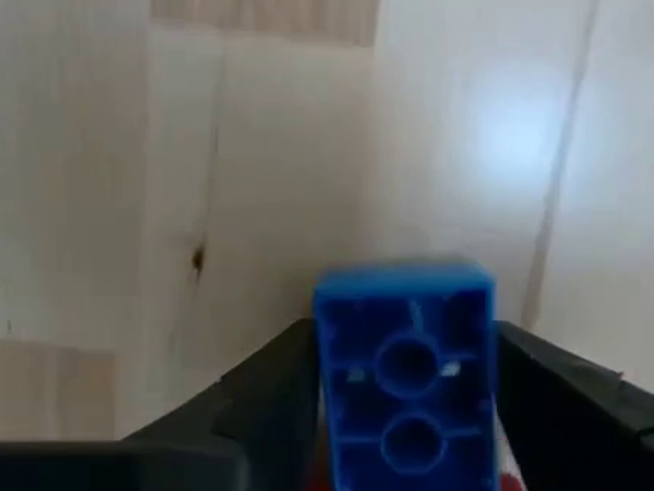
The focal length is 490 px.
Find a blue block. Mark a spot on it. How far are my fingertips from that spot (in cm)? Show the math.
Where the fingertips would meet: at (407, 340), depth ≈ 10.9 cm
Blue block: at (404, 313), depth ≈ 9.0 cm
Forward = object depth - fingertip depth = 9.0 - 10.9 = -1.9 cm
Right of the fingertips ≈ -0.2 cm
Down from the fingertips ≈ -0.8 cm
Distance = √(forward² + right² + down²) = √((-1.9)² + (-0.2)² + (-0.8)²) = 2.1 cm
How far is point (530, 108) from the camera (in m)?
0.104
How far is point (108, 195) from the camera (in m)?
0.110
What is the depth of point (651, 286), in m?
0.111
